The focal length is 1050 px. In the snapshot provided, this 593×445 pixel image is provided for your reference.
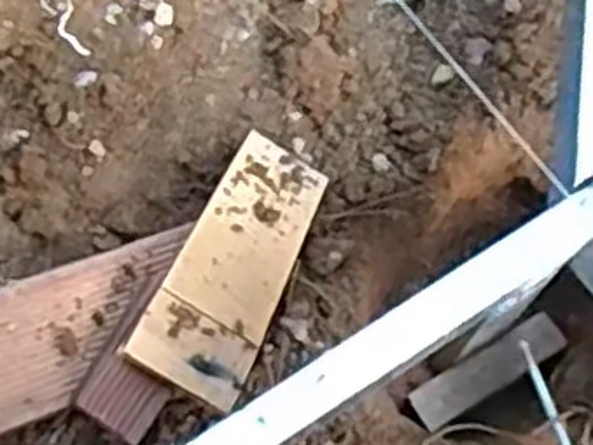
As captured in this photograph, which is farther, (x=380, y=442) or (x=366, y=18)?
(x=366, y=18)

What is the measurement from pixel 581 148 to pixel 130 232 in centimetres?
29.8

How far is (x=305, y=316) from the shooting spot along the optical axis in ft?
2.326

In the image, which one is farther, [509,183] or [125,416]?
[509,183]

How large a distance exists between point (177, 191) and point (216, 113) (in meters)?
0.064

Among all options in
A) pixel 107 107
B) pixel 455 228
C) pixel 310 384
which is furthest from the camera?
pixel 455 228

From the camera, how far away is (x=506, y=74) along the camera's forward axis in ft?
2.571

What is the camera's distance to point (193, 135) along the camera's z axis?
2.417ft

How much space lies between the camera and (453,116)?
2.566 ft

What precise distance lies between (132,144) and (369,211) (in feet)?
0.572

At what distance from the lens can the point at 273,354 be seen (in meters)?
0.697

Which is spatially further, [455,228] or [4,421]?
[455,228]

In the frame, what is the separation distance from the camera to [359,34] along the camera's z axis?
2.563 ft

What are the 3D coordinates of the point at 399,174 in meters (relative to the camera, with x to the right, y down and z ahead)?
(0.074, -0.035, 0.757)

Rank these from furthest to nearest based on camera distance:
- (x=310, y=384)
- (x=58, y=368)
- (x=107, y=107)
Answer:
(x=107, y=107) → (x=58, y=368) → (x=310, y=384)

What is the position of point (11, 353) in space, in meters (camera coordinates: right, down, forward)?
(-0.177, 0.081, 0.645)

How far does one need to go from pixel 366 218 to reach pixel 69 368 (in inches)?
9.16

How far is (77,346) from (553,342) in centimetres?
35.9

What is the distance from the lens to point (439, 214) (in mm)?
799

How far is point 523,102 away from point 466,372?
203 millimetres

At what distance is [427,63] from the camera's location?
789 millimetres

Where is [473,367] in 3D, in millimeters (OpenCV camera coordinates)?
(130, 106, 782)

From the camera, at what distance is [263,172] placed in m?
0.709
